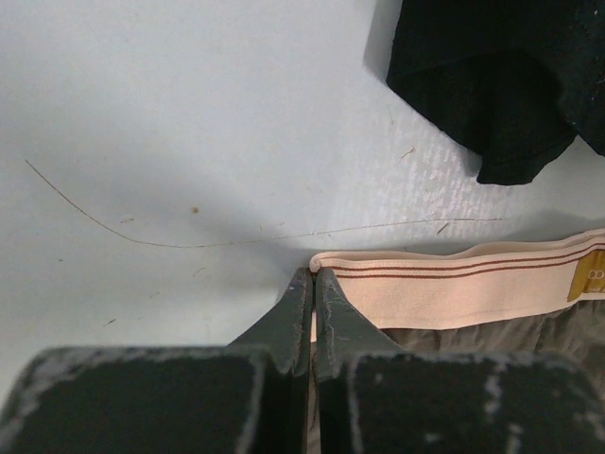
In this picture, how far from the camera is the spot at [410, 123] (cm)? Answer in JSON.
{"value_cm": 13.7}
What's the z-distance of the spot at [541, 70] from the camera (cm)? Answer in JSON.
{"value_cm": 11.6}
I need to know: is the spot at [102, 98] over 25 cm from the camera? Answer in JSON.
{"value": false}
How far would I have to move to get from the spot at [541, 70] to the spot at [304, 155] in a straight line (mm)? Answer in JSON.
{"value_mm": 75}
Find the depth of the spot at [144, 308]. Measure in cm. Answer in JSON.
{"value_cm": 14.3}
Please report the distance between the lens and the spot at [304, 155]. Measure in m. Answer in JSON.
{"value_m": 0.133}
